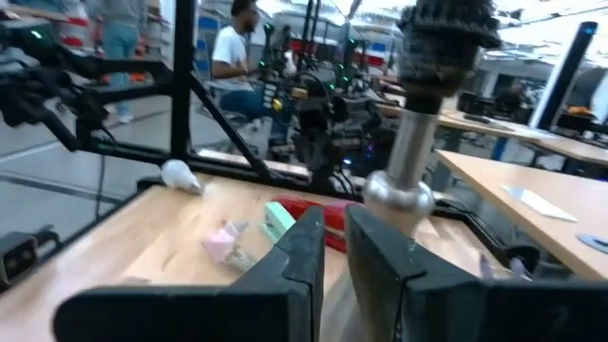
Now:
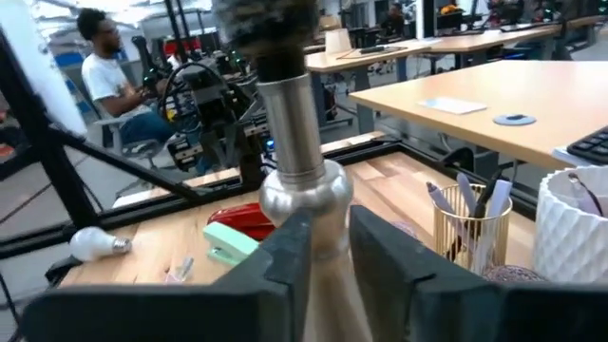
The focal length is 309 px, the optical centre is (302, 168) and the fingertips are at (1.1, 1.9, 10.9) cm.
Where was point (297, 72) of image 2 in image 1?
[434, 112]
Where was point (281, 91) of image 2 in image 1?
[416, 123]
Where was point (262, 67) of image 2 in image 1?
[411, 104]
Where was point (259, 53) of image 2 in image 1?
[411, 92]
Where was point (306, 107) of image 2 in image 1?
[426, 139]
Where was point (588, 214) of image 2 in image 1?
out of view
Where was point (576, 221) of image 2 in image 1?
out of view
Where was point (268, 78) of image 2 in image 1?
[411, 111]
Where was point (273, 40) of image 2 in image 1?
[424, 87]
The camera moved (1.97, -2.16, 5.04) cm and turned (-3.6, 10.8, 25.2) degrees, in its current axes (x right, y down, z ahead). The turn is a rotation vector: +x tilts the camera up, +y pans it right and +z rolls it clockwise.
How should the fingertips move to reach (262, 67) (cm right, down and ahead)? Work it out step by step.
Same point in image 1: (411, 104)
Lens distortion: small
With the camera's turn undone = (411, 104) rotated by (3.6, -10.8, -25.2) degrees = (312, 59)
Parallax in x = 312 - 262 = 50 px
Pixels from centre = 312 - 302 = 10 px
Depth = (focal length * move right - pixels from centre * move ahead) / parallax = (309 * 1.97 - 10 * 5.04) / 50 = (608.73 - 50.4) / 50 = 558.33 / 50 = 11.2 cm
Right of the camera = (x - centre x) * depth / focal length = (262 - 302) * 11.2 / 309 = -1.4 cm
Down from the camera = (y - centre y) * depth / focal length = (67 - 168) * 11.2 / 309 = -3.7 cm
Offset = (right, down, depth) - fingertips = (-1.4, -3.7, 11.2) - (1.1, 1.9, 10.9) = (-2.5, -5.6, 0.3) cm
Is that point where the fingertips would close? no
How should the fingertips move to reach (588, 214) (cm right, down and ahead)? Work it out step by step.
Same point in image 1: out of view, so can't triangulate
Depth by eye ~ 24.9 cm
Right of the camera ~ 23.4 cm
Down from the camera ~ 3.8 cm
Offset = (right, down, depth) - fingertips = (23.4, 3.8, 24.9) - (1.1, 1.9, 10.9) = (22.3, 1.9, 14.0) cm
Is that point where the fingertips would close? no
